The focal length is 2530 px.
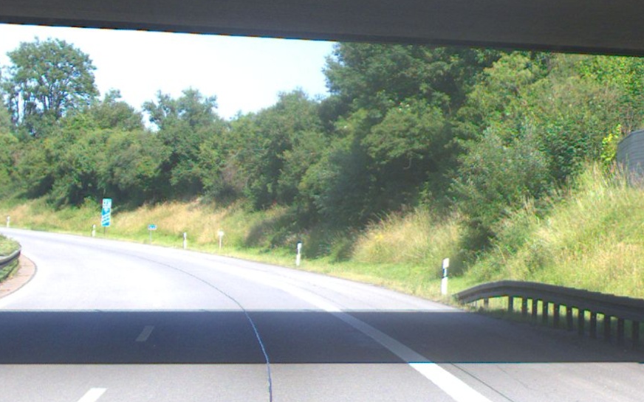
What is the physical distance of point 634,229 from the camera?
6628 centimetres

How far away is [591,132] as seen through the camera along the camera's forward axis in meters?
79.1

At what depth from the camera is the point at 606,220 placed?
72.7m

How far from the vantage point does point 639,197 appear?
72098 millimetres

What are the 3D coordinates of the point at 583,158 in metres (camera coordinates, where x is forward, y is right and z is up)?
(79.45, 8.21, 1.35)

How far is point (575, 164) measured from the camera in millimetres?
79749

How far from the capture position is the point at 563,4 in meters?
36.3

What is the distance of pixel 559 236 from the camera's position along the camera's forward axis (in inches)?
2905

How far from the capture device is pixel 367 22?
40.1m

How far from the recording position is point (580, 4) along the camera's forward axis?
3616cm
